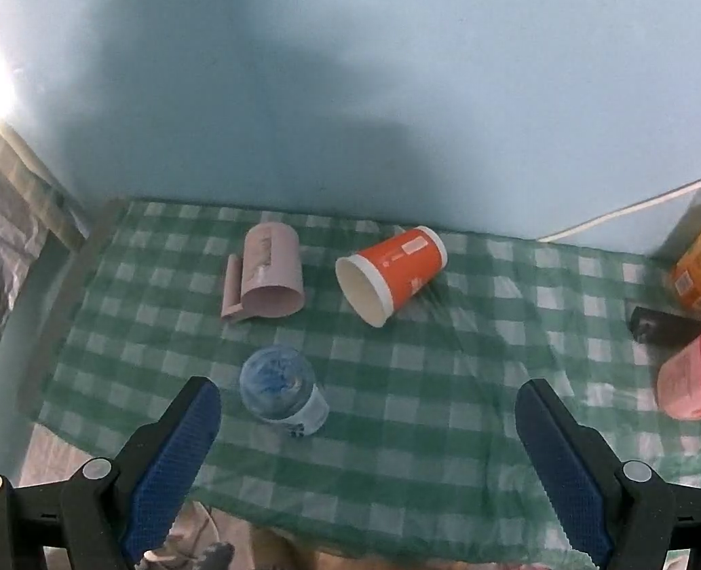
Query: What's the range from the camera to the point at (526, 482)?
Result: 14.6 inches
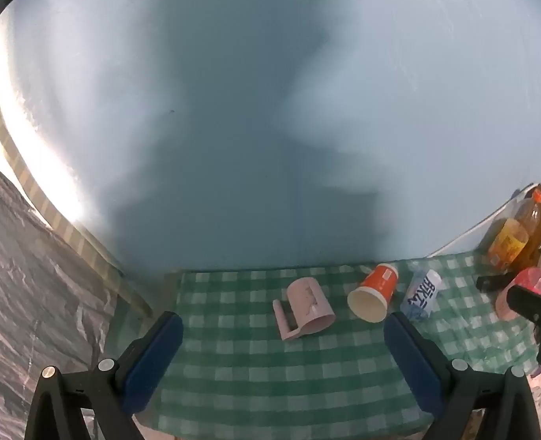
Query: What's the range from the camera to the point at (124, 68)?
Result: 10.3 inches
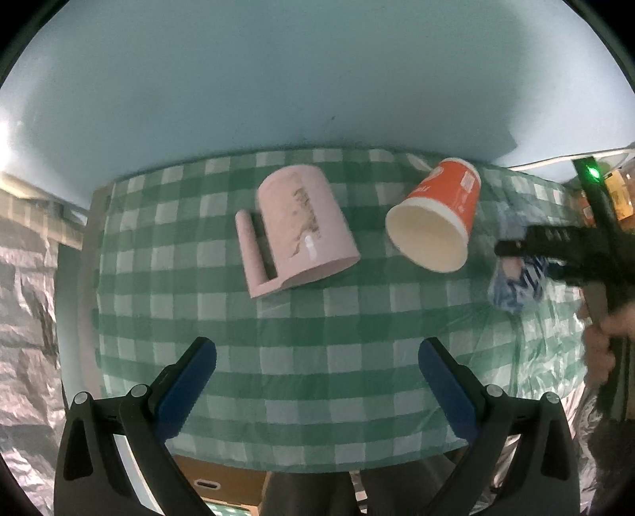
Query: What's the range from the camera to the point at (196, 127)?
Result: 8.6 inches
